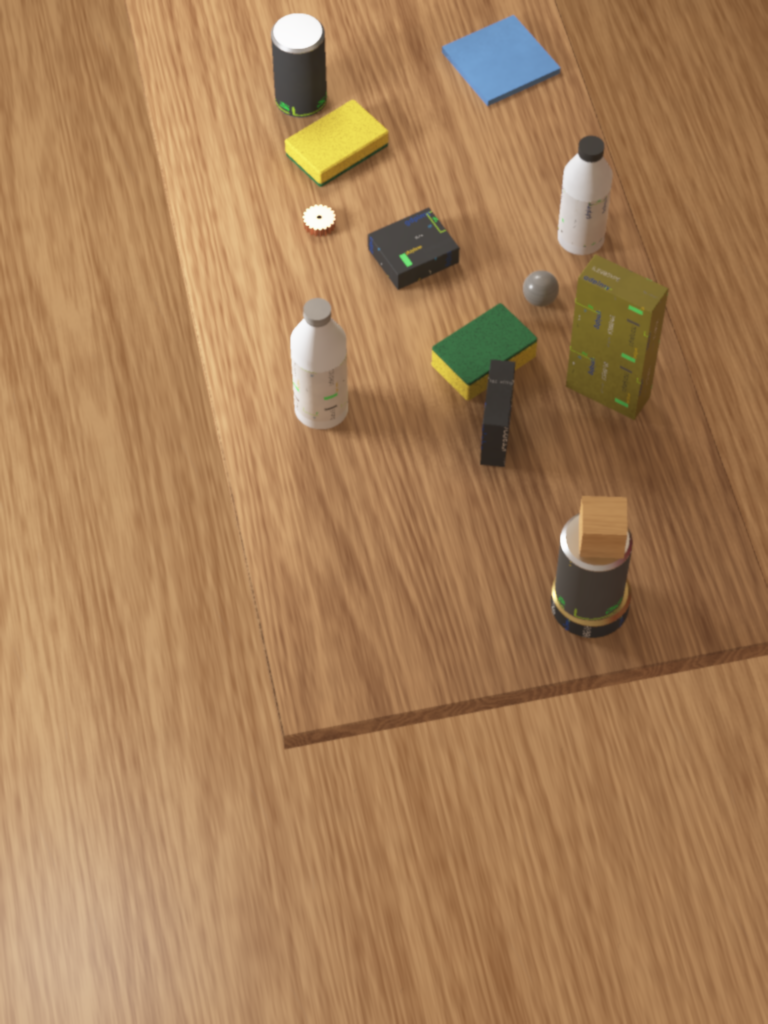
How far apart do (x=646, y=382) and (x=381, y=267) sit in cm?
36.8

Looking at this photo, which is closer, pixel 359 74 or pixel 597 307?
pixel 597 307

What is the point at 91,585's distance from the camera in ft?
11.211

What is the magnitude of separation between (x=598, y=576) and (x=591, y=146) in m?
0.557

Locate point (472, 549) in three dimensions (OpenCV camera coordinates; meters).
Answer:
(0.098, 0.041, 2.421)

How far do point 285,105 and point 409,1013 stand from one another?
1249mm

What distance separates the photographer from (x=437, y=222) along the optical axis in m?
2.635

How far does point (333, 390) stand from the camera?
245.2 cm

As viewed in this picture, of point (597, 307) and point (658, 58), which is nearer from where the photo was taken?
point (597, 307)

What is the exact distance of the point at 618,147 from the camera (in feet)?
12.804

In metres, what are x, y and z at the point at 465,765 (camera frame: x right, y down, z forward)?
(0.121, 0.375, 3.249)

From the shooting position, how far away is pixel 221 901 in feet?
10.282

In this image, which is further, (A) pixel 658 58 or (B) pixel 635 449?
(A) pixel 658 58

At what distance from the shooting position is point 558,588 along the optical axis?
2.319 metres

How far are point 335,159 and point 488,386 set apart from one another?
0.424 metres

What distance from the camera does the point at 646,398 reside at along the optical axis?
2.516 m

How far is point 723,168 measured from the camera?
387.6 centimetres
